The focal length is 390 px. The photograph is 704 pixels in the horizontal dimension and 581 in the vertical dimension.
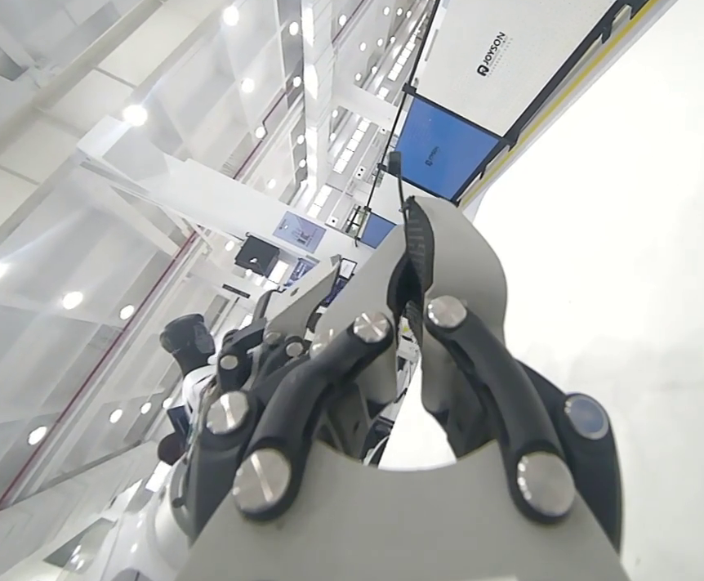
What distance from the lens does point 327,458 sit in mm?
75

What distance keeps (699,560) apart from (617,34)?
8.099ft

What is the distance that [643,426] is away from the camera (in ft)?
0.57

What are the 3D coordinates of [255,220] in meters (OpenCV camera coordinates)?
(-1.115, -0.928, 4.749)

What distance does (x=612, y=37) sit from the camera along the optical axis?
162.2 centimetres

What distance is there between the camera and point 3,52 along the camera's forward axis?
136.83 inches

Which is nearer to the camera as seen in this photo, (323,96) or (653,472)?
(653,472)

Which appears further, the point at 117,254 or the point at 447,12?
the point at 117,254

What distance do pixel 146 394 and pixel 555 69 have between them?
731.8 cm

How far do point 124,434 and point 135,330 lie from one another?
1.93 meters

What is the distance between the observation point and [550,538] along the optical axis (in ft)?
0.19

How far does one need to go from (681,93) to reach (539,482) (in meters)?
0.32

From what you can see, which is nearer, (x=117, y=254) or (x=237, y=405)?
(x=237, y=405)

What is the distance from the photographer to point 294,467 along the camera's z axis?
7.3 centimetres

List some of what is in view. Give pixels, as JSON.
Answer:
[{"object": "thin black zip tie", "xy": [397, 177]}]

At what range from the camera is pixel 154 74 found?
13.260 ft

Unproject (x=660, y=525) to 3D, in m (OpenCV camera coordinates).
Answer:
(0.132, 0.099, 0.152)

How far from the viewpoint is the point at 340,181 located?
247.57 inches
